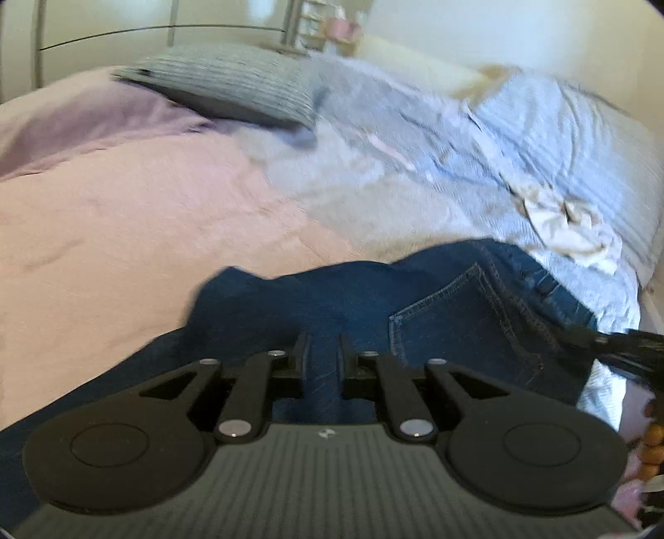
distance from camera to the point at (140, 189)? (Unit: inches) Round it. ~13 inches.
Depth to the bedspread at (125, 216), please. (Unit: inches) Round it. ~12 inches.
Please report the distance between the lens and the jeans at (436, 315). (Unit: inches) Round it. ~9 inches.
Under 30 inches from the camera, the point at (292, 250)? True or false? True.
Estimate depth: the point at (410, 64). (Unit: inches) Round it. ~42 inches.
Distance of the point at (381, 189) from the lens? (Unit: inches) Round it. ~17 inches.
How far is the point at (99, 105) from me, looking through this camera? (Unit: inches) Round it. ~15 inches.
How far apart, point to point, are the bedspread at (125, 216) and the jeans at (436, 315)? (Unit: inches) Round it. ~13 inches.
